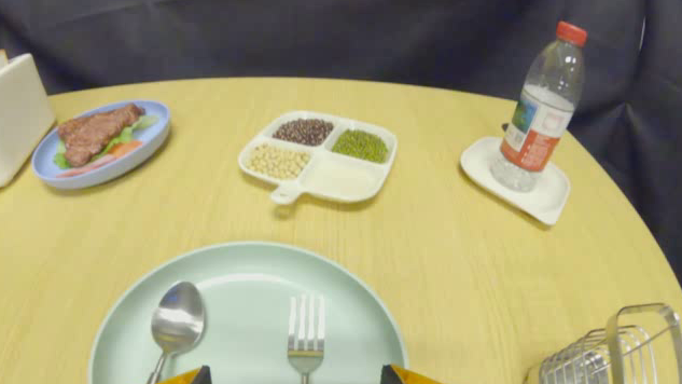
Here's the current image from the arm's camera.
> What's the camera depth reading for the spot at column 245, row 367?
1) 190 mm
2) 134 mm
1)
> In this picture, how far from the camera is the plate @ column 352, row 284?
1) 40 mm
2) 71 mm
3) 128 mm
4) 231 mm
4)
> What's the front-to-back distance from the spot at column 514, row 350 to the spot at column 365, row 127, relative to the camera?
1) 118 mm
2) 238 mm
2)
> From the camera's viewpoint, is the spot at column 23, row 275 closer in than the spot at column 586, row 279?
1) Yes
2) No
1)
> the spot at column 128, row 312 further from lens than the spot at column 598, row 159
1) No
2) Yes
1)
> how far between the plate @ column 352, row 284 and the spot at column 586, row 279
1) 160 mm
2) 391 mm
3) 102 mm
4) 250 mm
4)
